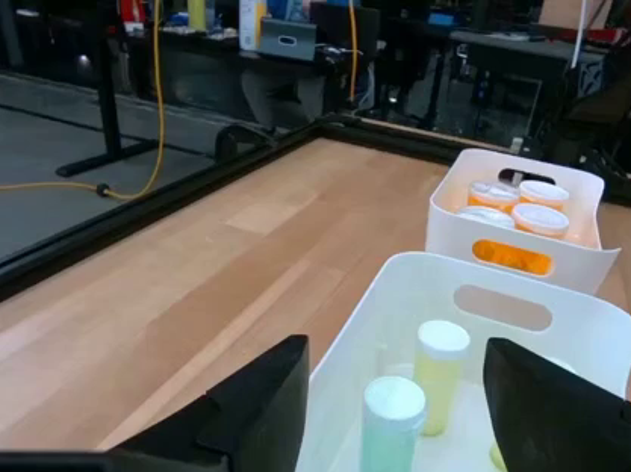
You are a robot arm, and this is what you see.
The distance separating the white cap at (x=444, y=338) from the fingertips is 0.148m.
